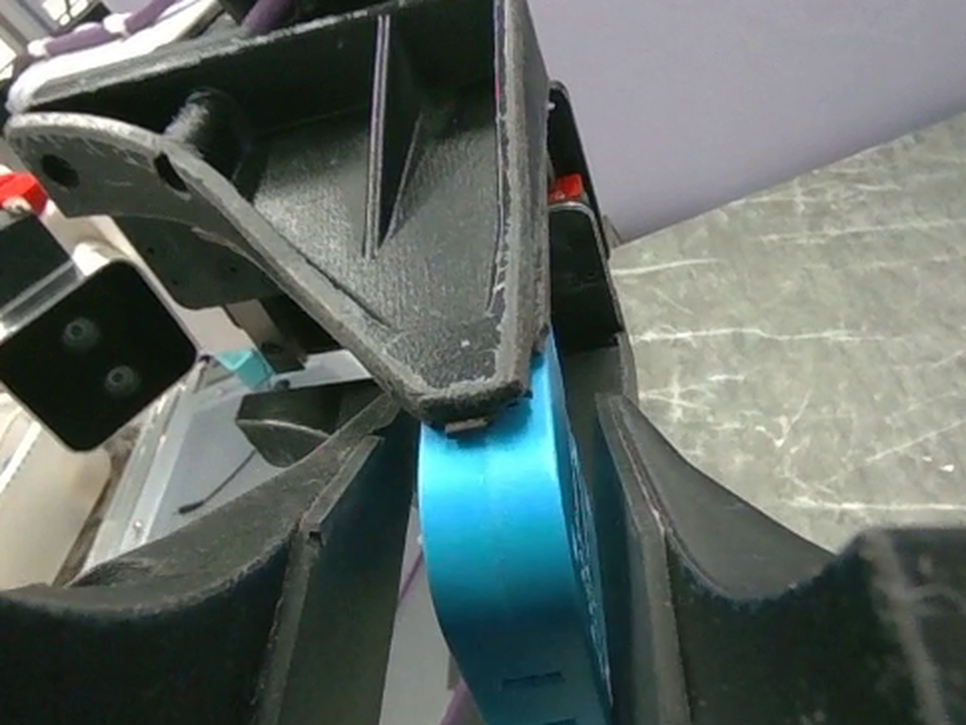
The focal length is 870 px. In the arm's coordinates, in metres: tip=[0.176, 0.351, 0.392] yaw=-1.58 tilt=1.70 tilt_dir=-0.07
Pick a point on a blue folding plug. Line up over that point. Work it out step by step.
Blue folding plug: pixel (501, 498)
Where the gripper would land: (505, 412)
Gap right in the image ≈ 0.015 m
Gap up in the image ≈ -0.039 m
Image right, in the arm's axes = (cos(yaw), sin(yaw)) = (cos(-1.58), sin(-1.58)) = (-0.009, -1.000)
Image up, in the arm's axes = (-sin(yaw), cos(yaw)) = (1.000, -0.009)
Move = gap right × image right + gap up × image up = 0.015 × (-0.009, -1.000) + (-0.039) × (1.000, -0.009) = (-0.039, -0.015) m
Target = tip + move = (0.176, 0.351) + (-0.039, -0.015) = (0.137, 0.336) m
Length of the move = √((-0.039)² + (-0.015)²) = 0.042 m
Already lined up (within 0.02 m)? 0.042 ≥ 0.02, so no
